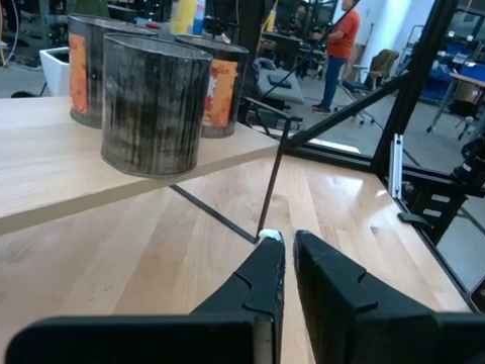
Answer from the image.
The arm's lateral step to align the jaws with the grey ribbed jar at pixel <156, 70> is 7.7 cm to the left.
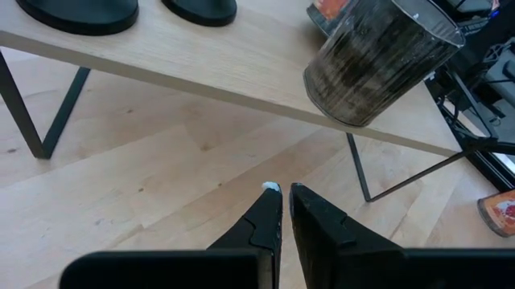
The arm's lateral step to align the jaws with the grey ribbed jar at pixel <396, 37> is 7.5 cm to the right.
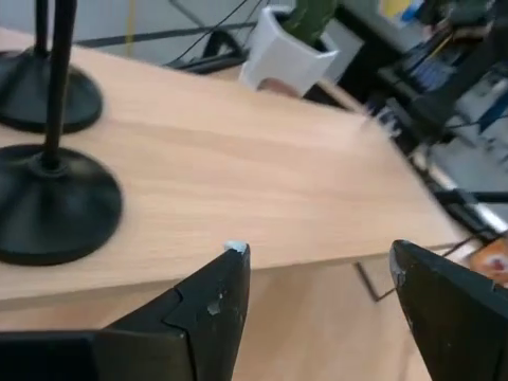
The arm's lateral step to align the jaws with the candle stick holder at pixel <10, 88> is 15.7 cm to the left.
